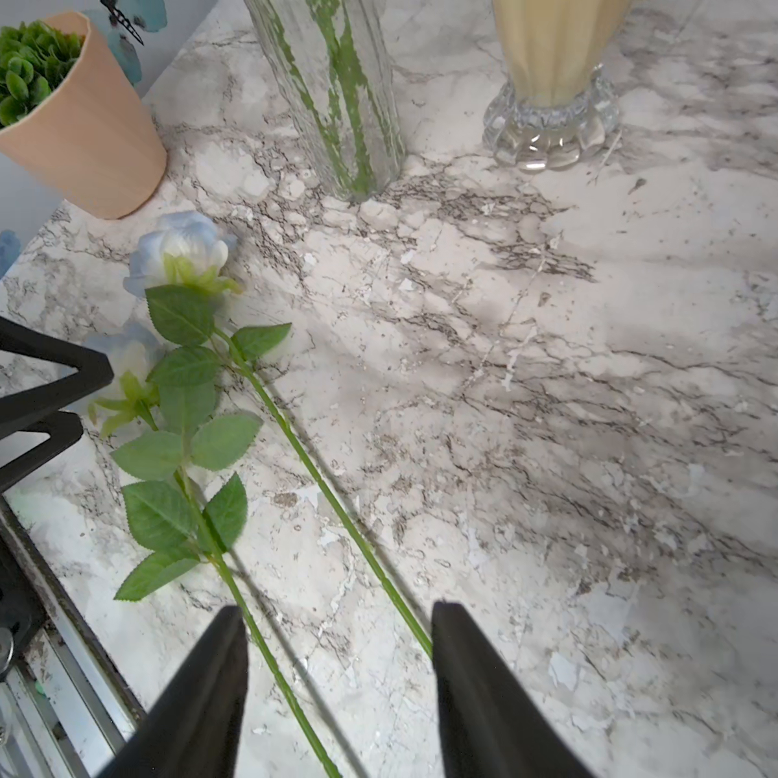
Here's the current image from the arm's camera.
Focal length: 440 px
- Distance from the end of the fingers to the pale blue-white bloom near [190, 241], please. Report lengths in inches. Digits only.
= 12.0
